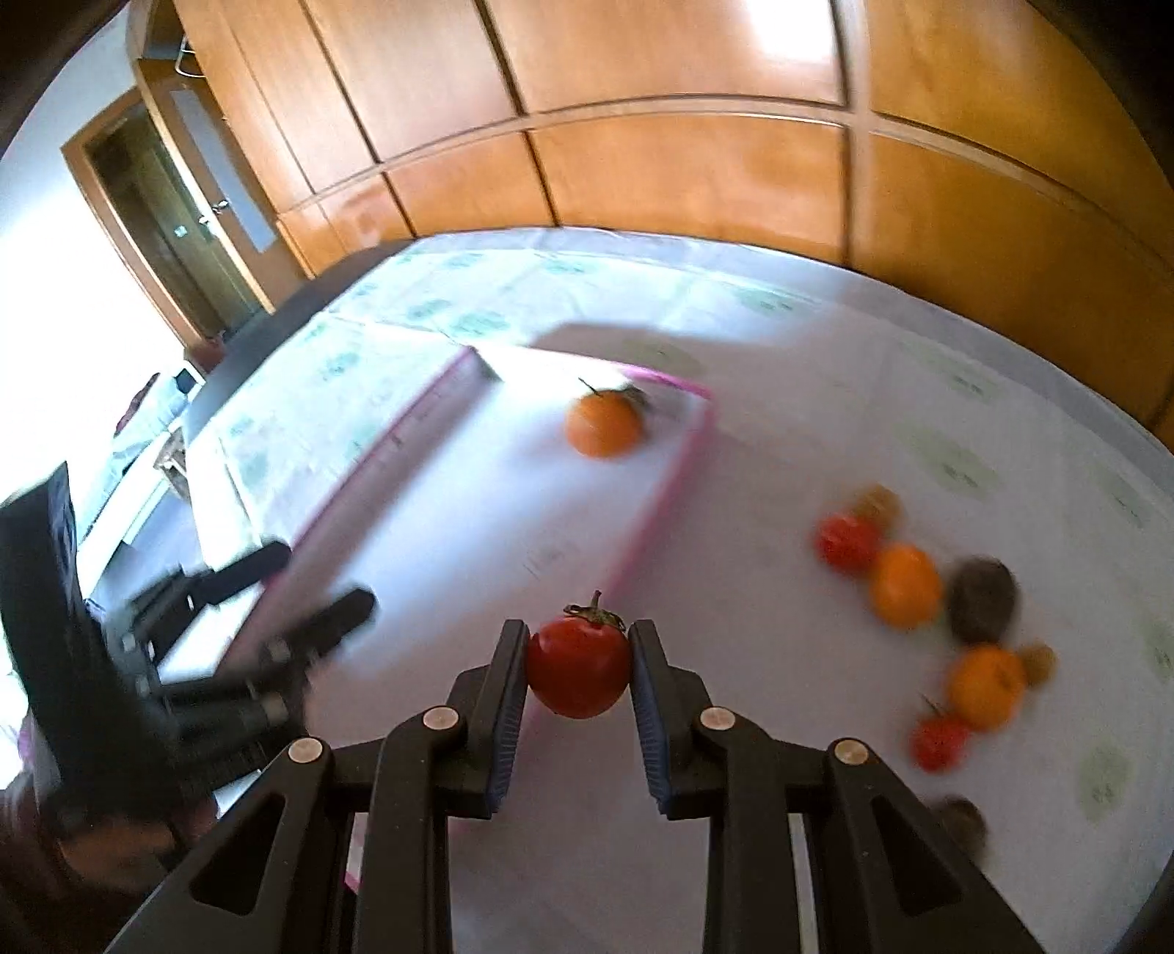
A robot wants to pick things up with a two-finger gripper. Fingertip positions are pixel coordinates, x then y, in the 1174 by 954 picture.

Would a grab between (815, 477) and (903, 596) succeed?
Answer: No

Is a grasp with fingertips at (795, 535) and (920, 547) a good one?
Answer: Yes

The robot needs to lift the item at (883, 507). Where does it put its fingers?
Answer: [[847, 491], [911, 647]]

